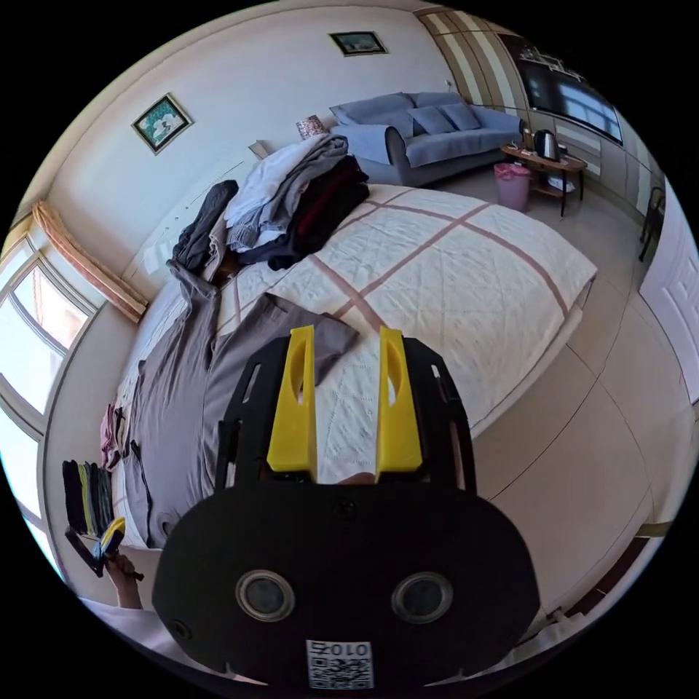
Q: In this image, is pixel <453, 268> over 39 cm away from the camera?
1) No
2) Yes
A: 1)
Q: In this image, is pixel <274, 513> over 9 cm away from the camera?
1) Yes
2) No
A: 2)
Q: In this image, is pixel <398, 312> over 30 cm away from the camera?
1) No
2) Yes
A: 1)
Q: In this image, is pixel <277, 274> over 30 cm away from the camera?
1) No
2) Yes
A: 2)
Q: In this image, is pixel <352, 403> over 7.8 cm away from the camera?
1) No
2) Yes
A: 2)
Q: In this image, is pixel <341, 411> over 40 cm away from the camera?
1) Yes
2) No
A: 2)
